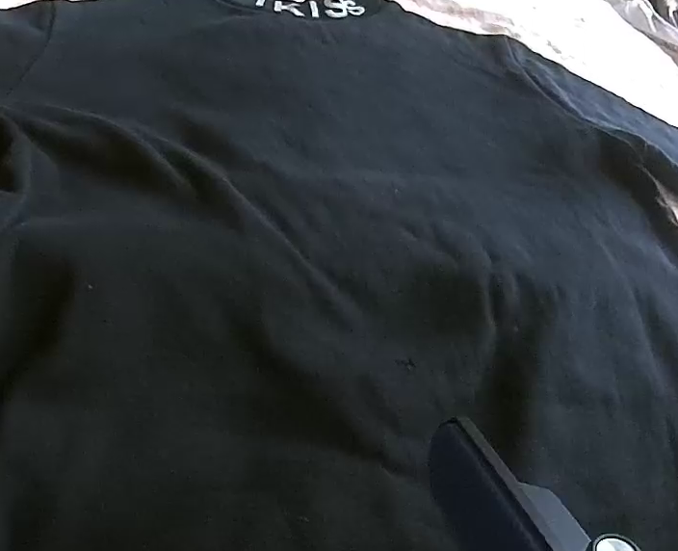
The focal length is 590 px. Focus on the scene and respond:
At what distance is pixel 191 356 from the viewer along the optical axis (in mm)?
202

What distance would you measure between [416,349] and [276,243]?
2.78 inches

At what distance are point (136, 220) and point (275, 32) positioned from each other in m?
0.216

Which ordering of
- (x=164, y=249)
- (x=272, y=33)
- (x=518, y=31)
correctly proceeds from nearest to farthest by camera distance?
(x=164, y=249) → (x=272, y=33) → (x=518, y=31)

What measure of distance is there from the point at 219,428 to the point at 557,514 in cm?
13.4

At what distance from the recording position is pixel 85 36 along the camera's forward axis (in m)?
0.328

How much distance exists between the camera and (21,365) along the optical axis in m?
0.179

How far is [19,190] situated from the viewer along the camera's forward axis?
219 millimetres

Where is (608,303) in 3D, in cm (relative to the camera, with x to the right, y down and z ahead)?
(14.1, 1.5, 28.4)

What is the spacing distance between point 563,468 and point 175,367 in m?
0.163

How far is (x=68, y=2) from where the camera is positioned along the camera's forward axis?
344mm

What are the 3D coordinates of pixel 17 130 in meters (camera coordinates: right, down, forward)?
(-0.147, -0.069, 0.242)

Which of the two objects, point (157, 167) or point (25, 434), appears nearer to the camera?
point (25, 434)

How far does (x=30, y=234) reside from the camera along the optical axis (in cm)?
20.3

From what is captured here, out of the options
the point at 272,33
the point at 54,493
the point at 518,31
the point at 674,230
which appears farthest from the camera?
the point at 518,31

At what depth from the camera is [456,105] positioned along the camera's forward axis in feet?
1.253

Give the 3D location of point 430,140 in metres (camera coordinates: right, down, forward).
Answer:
(0.056, -0.078, 0.344)

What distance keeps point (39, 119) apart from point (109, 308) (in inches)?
5.02

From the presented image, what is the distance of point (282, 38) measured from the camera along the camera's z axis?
1.242 ft

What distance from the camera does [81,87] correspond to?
0.971 ft

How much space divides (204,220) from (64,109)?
0.353 feet

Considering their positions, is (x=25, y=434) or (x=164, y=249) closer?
(x=25, y=434)

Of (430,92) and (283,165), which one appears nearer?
(283,165)
